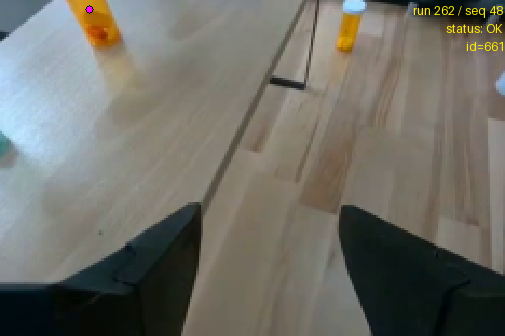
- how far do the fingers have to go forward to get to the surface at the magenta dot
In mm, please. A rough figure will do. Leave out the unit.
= 141
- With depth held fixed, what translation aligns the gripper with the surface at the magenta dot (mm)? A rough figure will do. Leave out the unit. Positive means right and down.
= [-114, -77]
